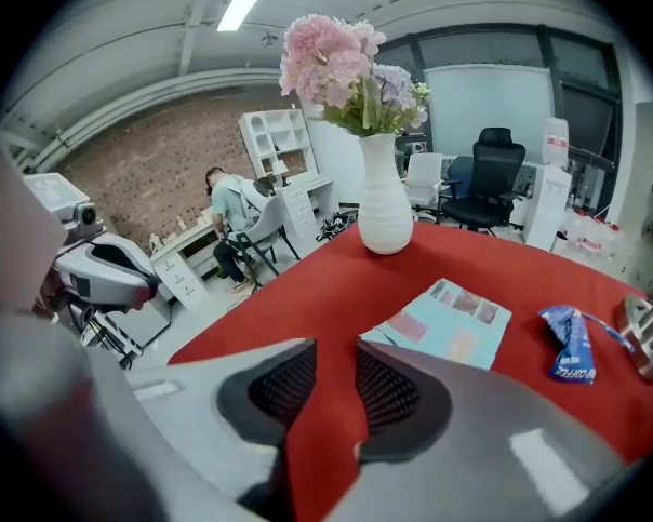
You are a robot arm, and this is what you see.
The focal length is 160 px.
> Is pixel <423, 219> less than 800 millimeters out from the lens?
Nope.
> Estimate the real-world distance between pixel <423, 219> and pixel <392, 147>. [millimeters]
2116
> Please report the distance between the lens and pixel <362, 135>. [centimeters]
19.8
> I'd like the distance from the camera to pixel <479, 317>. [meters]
0.140
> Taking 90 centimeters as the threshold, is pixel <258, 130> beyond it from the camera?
Yep.
